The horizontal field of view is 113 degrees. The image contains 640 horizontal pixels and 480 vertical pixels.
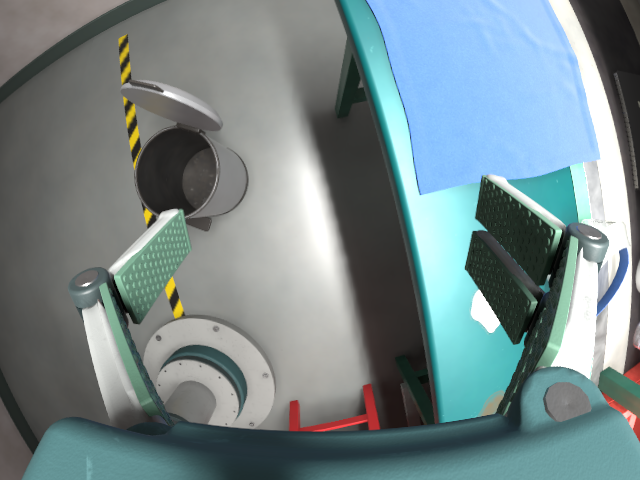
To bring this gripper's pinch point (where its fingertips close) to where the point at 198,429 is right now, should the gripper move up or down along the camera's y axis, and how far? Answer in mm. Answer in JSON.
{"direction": "down", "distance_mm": 40}

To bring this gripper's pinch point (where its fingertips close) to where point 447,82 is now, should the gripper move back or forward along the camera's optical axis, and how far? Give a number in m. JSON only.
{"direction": "forward", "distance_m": 0.176}

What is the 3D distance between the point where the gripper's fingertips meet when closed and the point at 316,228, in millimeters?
951

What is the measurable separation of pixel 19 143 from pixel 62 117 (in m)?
0.339

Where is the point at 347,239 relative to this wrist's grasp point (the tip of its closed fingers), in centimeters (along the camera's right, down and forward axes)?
(9.0, 0.6, 95.5)

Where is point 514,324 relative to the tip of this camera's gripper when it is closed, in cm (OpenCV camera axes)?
(8.4, 4.6, -4.7)

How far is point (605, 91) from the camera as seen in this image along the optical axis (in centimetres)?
35.2

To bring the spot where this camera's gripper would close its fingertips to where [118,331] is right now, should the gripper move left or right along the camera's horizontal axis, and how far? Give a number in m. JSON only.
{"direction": "left", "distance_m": 0.069}

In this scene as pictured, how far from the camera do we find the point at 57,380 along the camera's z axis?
3.949ft

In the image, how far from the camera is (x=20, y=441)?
44.41 inches

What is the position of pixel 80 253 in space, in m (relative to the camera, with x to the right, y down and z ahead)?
(-1.024, 0.058, 1.131)

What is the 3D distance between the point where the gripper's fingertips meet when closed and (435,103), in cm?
27.4

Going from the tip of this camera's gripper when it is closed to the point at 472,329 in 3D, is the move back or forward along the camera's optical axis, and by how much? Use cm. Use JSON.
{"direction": "forward", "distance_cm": 21.5}

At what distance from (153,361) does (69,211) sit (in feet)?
2.415

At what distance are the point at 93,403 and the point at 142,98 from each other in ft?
4.924

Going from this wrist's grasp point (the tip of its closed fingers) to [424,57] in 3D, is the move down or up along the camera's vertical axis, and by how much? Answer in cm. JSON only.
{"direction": "up", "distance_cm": 22.0}

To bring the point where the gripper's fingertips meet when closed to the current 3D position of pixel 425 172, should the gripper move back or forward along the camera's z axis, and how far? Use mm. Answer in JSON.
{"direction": "forward", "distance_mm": 187}

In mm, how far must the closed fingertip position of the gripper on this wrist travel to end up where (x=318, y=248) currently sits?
959

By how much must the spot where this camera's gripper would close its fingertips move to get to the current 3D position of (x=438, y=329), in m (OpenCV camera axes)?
(0.146, 0.123, 0.214)

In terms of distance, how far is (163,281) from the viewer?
14.8 centimetres
